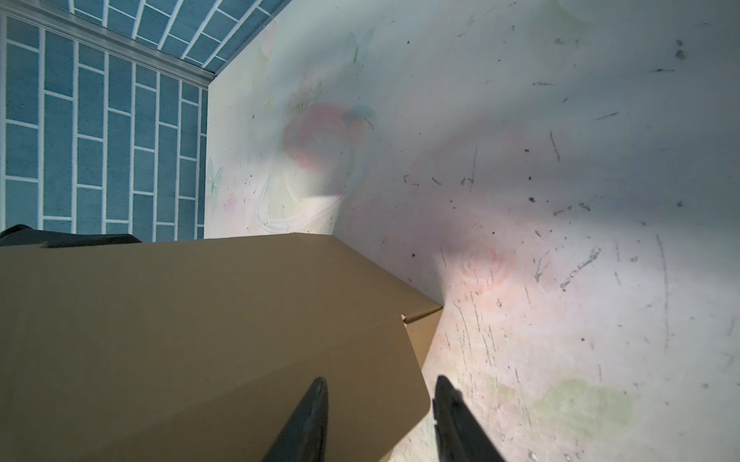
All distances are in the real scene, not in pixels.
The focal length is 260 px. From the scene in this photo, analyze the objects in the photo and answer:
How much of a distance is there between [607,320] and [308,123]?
1.106 feet

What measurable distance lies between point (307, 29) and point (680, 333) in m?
0.43

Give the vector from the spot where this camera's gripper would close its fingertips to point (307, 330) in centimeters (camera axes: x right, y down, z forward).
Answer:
(-3.5, -0.6, 4.2)

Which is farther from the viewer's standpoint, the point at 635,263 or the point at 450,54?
the point at 450,54

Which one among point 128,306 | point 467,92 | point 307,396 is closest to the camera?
point 307,396

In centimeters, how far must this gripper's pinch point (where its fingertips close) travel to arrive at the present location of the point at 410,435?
16.7

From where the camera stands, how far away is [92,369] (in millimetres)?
92

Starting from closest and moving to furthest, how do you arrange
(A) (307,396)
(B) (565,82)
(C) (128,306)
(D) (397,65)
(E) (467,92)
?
(A) (307,396) → (C) (128,306) → (B) (565,82) → (E) (467,92) → (D) (397,65)

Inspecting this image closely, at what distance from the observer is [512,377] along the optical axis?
0.17 m

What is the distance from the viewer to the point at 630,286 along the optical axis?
0.440 feet

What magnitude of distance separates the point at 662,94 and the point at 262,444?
0.755 ft

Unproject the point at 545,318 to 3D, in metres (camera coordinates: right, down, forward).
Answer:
(0.105, 0.045, 0.159)

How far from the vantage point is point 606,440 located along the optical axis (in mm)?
139

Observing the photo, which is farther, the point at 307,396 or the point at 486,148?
the point at 486,148

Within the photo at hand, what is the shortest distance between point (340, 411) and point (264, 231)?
0.35m

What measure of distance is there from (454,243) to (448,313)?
0.05 m

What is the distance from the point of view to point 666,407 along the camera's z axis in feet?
0.41

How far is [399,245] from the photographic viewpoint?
0.767 ft

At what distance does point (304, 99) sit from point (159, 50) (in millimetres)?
495

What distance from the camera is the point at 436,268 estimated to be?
209 millimetres

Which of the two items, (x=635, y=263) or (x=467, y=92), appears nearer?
(x=635, y=263)

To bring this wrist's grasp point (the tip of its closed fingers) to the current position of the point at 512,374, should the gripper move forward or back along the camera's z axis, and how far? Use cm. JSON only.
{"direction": "forward", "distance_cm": 7.5}

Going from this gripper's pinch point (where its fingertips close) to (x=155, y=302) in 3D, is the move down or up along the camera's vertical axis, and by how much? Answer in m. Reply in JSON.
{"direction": "up", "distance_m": 0.021}

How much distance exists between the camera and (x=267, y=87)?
1.360 feet

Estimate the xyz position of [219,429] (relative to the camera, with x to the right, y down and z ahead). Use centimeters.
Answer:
(-5.3, 6.1, 8.9)

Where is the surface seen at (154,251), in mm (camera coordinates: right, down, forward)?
(-151, 7, 178)

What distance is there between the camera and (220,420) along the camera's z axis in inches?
3.54
